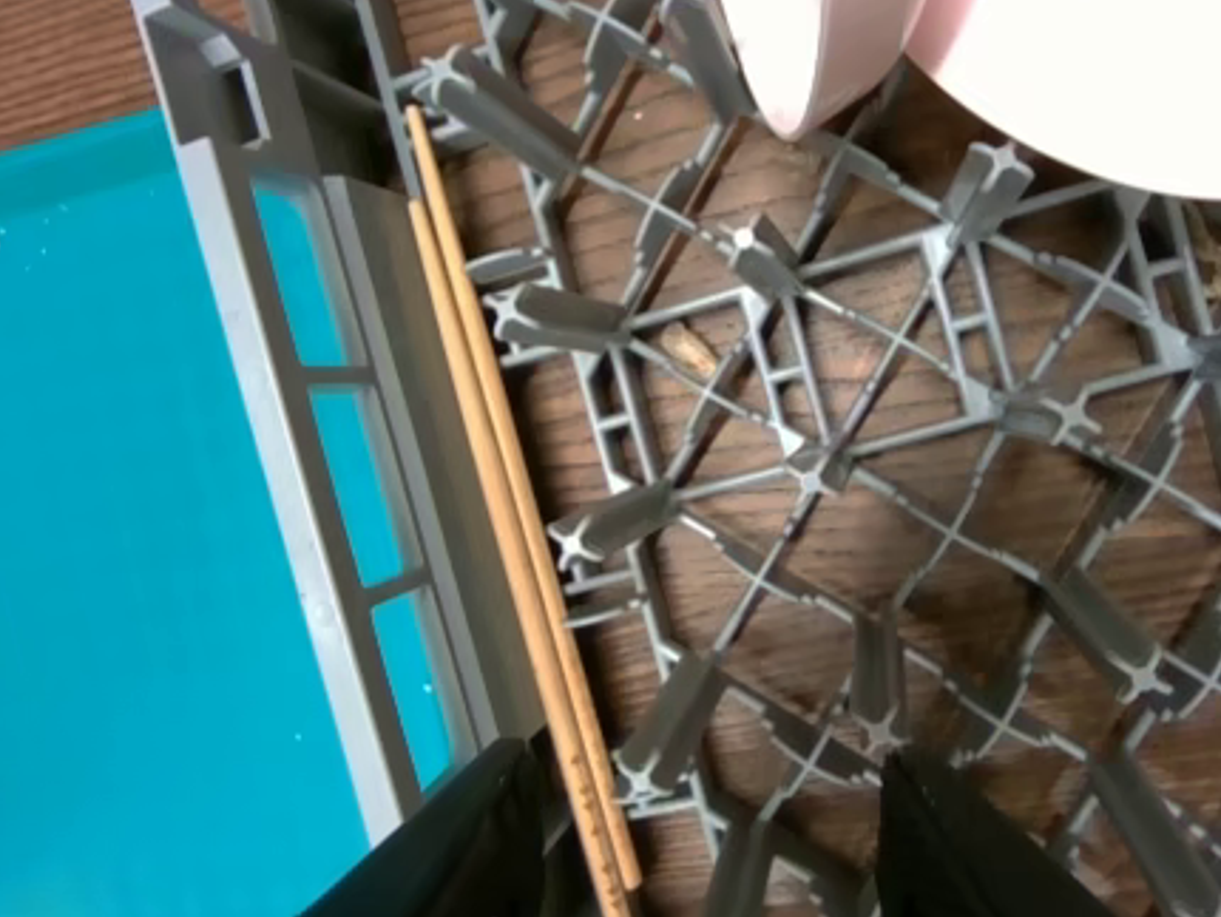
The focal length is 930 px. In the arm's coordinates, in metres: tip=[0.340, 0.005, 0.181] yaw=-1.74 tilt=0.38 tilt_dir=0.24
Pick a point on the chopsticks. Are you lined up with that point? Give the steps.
Chopsticks: pixel (504, 458)
Going straight down, the gripper lands at: (807, 521)
Error right in the image ≈ -0.087 m
Error up in the image ≈ 0.020 m
Image right, in the arm's axes = (cos(yaw), sin(yaw)) = (cos(-1.74), sin(-1.74)) = (-0.168, -0.986)
Image up, in the arm's axes = (-sin(yaw), cos(yaw)) = (0.986, -0.168)
Move = error right · image right + error up · image up = -0.087 · (-0.168, -0.986) + 0.020 · (0.986, -0.168) = (0.034, 0.082) m
New position = tip + move = (0.340, 0.005) + (0.034, 0.082) = (0.374, 0.087) m
Distance to move = √(0.034² + 0.082²) = 0.089 m
Lined up (within 0.02 m)? 0.089 ≥ 0.02, so no
